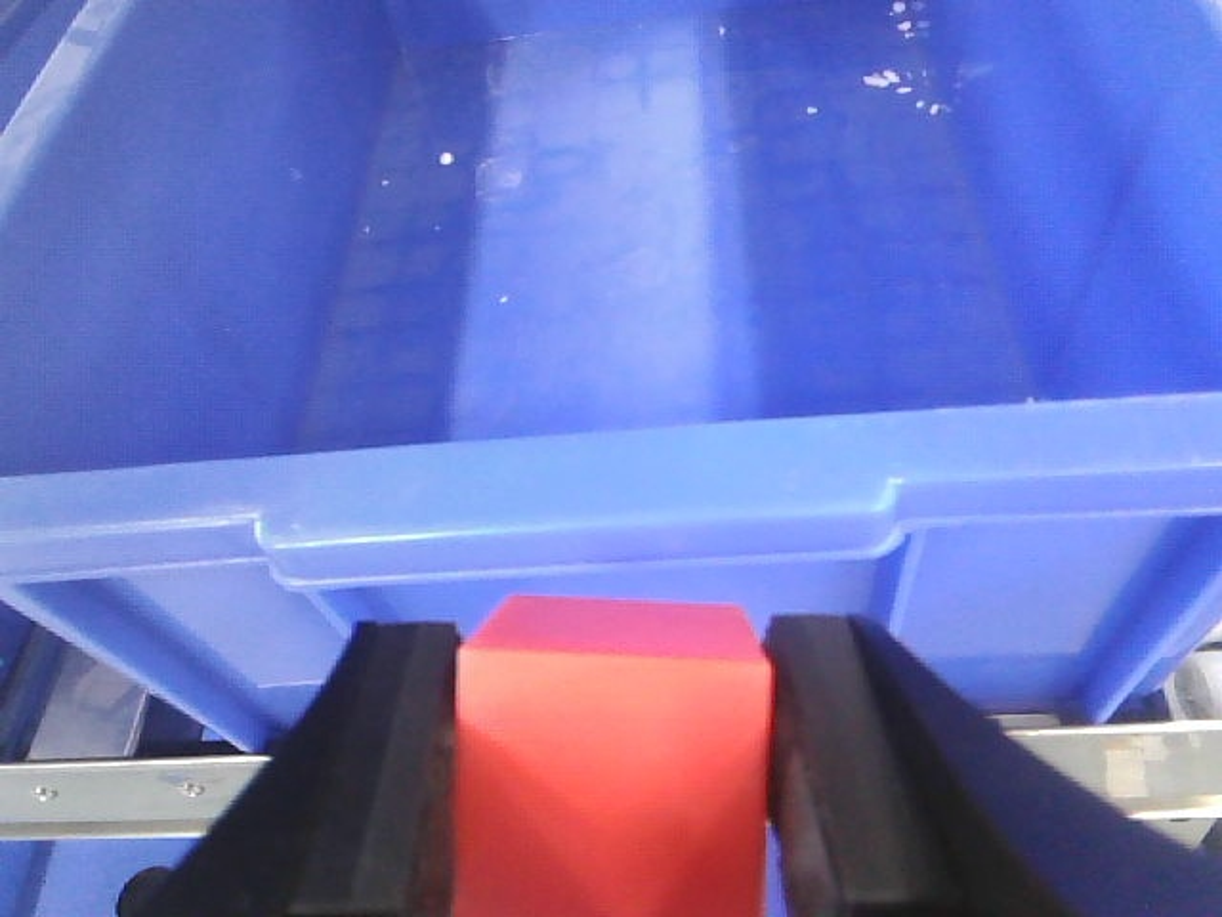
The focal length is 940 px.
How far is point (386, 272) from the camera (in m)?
0.474
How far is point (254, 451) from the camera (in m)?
0.377
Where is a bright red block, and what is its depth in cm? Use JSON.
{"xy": [611, 755], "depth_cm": 9.5}
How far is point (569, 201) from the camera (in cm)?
49.1
